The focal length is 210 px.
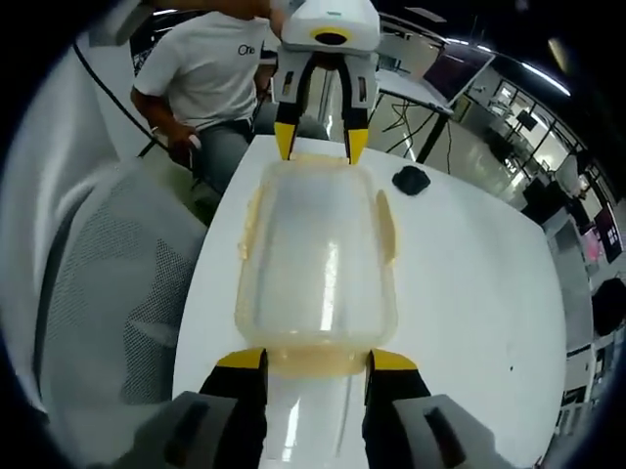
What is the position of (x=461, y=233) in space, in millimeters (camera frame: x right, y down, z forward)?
(312, -30, 355)

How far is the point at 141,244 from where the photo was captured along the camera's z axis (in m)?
0.20

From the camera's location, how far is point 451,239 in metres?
0.34

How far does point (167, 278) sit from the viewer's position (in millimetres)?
234

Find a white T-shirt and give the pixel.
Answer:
(210,59)

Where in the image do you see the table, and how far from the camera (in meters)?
[469, 292], 0.289 meters

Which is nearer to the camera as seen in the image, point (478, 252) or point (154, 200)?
point (154, 200)

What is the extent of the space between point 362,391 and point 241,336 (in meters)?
0.17

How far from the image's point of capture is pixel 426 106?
0.38m

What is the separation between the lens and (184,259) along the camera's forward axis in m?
0.26

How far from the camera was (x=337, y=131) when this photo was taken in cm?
161.5

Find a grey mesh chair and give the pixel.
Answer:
(108, 292)

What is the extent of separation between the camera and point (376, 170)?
15.81 inches

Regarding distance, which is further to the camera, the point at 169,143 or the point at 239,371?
the point at 169,143

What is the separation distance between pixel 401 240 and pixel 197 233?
1.079ft

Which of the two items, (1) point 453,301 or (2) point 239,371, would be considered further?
(1) point 453,301

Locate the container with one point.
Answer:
(319, 258)

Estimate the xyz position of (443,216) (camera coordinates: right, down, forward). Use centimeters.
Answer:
(27.3, -6.5, 36.8)

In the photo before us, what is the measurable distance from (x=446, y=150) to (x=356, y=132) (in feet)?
8.51

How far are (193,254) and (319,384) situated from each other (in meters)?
0.25

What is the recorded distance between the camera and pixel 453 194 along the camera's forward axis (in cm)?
41.4
